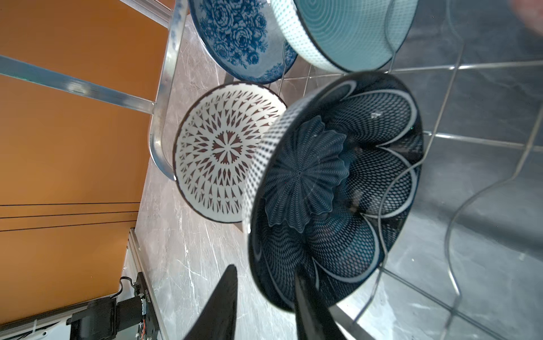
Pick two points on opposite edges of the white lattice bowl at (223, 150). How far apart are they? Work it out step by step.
Actual size ≈ 10.8 cm
Edge pixels: (195, 211), (246, 83)
Size in the image = √((246 - 195)² + (211 - 83)²) = 138 px
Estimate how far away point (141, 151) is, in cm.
69.4
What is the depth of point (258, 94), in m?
0.170
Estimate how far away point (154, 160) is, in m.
0.216
